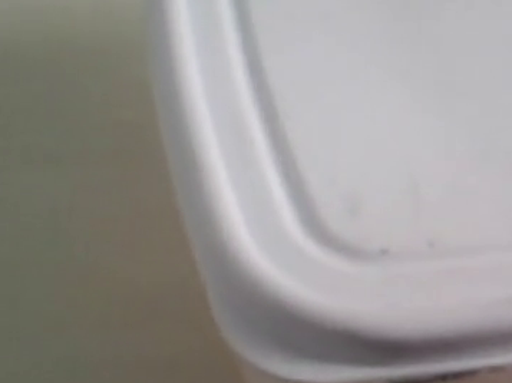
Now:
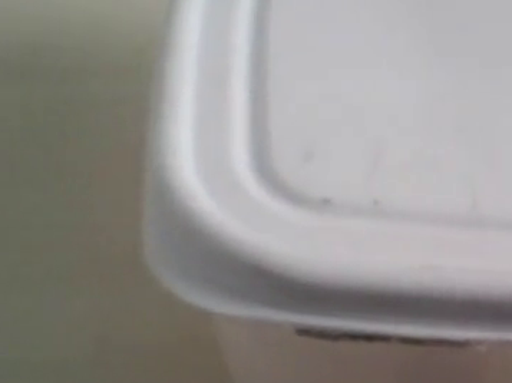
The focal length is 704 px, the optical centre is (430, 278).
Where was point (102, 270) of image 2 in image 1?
[72, 158]
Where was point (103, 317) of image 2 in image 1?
[73, 197]
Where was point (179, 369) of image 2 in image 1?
[140, 243]
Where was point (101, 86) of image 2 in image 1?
[74, 0]
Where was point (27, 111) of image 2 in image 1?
[6, 18]
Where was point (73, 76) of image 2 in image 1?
out of view
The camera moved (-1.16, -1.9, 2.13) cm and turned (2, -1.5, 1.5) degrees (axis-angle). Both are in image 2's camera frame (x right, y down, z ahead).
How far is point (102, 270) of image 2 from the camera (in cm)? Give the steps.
Same point in image 1: (72, 158)
Lens distortion: small
Corrected for the turn = (72, 158) rotated by (-2, 1.5, -1.5) degrees = (94, 194)
Shift in y = 194 - 270 = -76 px
Pixels from centre = 194 - 278 = -84 px
Depth = (focal length * move down - pixels from centre * move ahead) / shift = (704 * (-1.9) - (-84) * 2.13) / (-76) = (-1337.6 - (-178.92)) / (-76) = -1158.68 / (-76) = 15.2 cm
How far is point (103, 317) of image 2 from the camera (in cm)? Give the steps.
Same point in image 1: (73, 197)
Lens distortion: small
Corrected for the turn = (73, 197) rotated by (-2, 1.5, -1.5) degrees = (95, 232)
Shift in y = 232 - 317 = -85 px
Pixels from centre = 232 - 278 = -46 px
Depth = (focal length * move down - pixels from centre * move ahead) / shift = (704 * (-1.9) - (-46) * 2.13) / (-85) = (-1337.6 - (-97.98)) / (-85) = -1239.62 / (-85) = 14.6 cm
